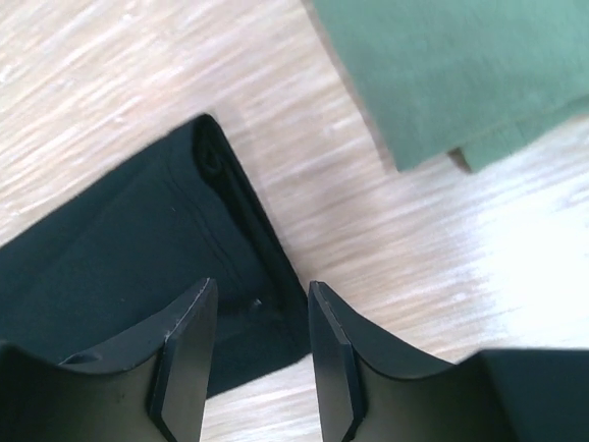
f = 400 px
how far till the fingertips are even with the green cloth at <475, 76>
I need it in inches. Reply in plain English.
Looking down the gripper's axis, the fingertips are behind the green cloth at <475, 76> by 2.3 inches.
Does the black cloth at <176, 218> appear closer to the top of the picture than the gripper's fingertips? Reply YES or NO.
YES.
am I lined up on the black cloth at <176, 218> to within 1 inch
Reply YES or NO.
NO
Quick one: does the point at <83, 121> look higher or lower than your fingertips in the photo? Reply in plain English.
The point at <83, 121> is higher in the photo.
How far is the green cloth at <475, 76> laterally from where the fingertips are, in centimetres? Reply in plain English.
The left/right displacement of the green cloth at <475, 76> relative to the tool tip is 7.9 centimetres to the right.
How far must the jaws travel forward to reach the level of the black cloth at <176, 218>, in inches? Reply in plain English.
Looking down the gripper's axis, the fingertips are behind the black cloth at <176, 218> by 2.9 inches.
